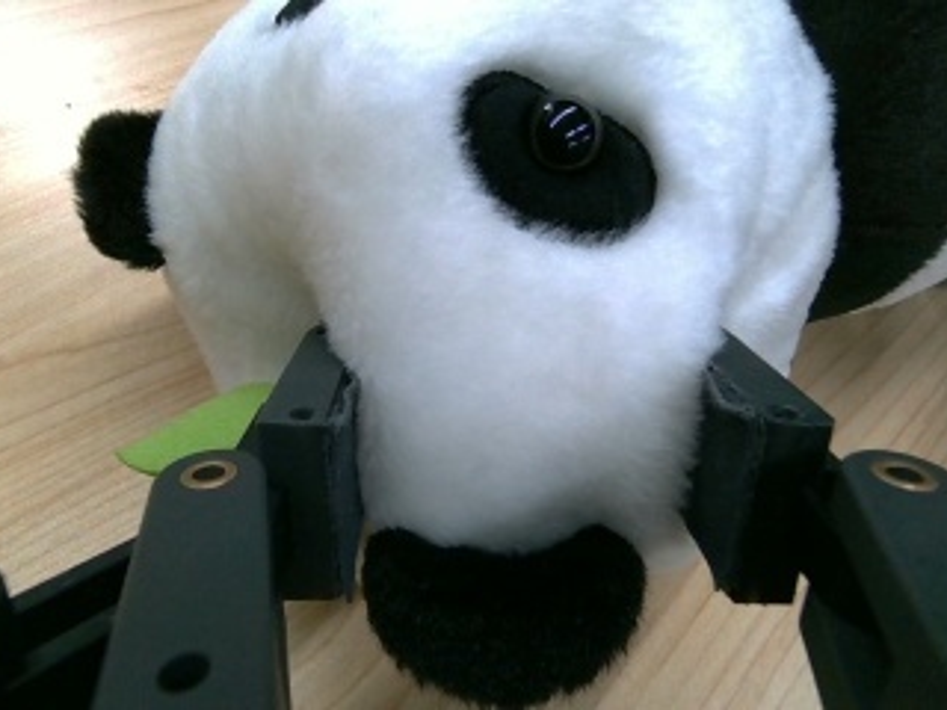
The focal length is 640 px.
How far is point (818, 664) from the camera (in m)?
0.070
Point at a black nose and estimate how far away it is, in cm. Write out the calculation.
Position in the image: (501, 607)
Edges: (368, 621), (638, 617)
Apparent span = √((638 − 368)² + (621 − 617)²) = 270 px
Real span ≈ 3.9 cm
Distance from the camera = focal length × real span / apparent span = 640 × 3.9 / 270 = 9.2 cm
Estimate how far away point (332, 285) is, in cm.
9.4
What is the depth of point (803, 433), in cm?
6.9
